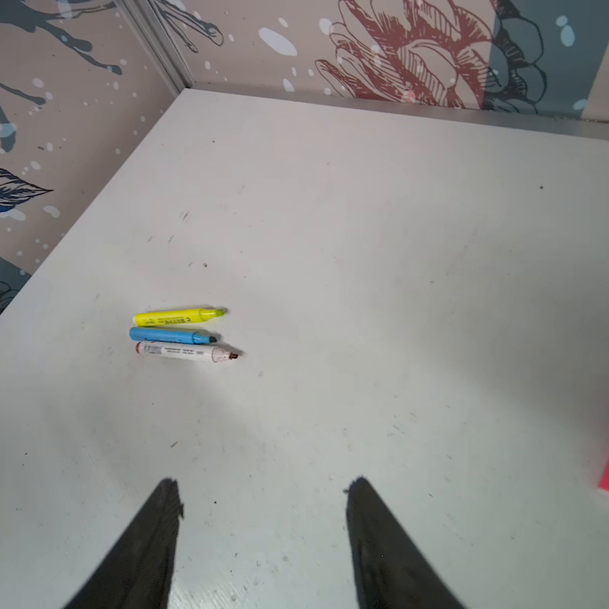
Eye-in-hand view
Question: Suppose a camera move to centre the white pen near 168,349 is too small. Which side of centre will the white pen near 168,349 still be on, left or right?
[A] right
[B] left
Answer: [B]

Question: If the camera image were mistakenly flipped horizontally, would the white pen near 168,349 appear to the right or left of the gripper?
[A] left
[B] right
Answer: [B]

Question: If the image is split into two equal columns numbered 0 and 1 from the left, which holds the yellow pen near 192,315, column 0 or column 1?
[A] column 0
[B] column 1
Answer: [A]

